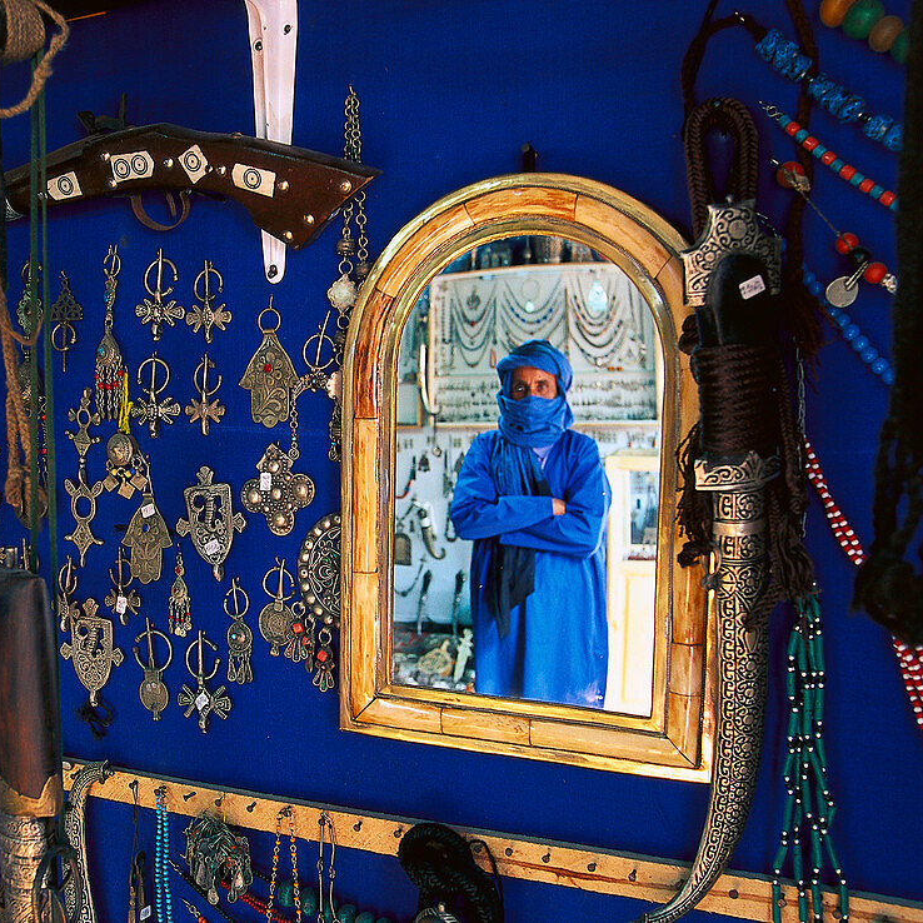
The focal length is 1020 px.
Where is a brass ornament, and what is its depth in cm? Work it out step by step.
Pixel: (269, 375)
Opposite edges: (270, 300), (270, 427)
Size in the image = 427 - 300 = 127 px
Real size ≈ 12.1 cm
Distance = focal length × real size / size in the image = 1020 × 12.1 / 127 = 97.2 cm
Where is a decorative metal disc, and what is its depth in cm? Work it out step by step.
Pixel: (322, 569)
Opposite edges: (322, 622), (323, 515)
Size in the image = √((323 - 322)² + (622 - 515)²) = 107 px
Real size ≈ 9.9 cm
Distance = focal length × real size / size in the image = 1020 × 9.9 / 107 = 94.4 cm
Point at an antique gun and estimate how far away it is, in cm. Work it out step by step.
Pixel: (201, 168)
Opposite edges: (6, 174), (378, 174)
Size in the image = 378 - 6 = 372 px
Real size ≈ 34.5 cm
Distance = focal length × real size / size in the image = 1020 × 34.5 / 372 = 94.6 cm
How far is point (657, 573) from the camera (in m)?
0.840
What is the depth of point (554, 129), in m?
0.871
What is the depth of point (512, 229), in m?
0.870
